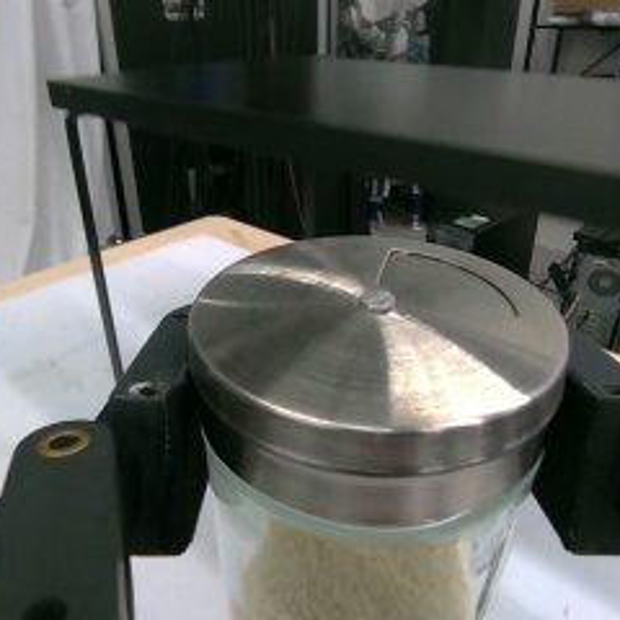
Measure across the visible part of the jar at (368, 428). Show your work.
True size ≈ 4.4 cm
Endpoints: (205, 428), (543, 428)
Size in pixels = 543 - 205 = 338 px
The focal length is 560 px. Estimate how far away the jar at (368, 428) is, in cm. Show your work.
Depth = focal length × true size / size in pixels = 560 × 4.4 / 338 = 7.3 cm
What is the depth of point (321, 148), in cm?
19.9
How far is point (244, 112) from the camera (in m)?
0.219
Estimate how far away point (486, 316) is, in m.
0.083
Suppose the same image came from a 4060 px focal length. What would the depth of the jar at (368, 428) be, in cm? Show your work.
Depth = focal length × true size / size in pixels = 4060 × 4.4 / 338 = 52.9 cm
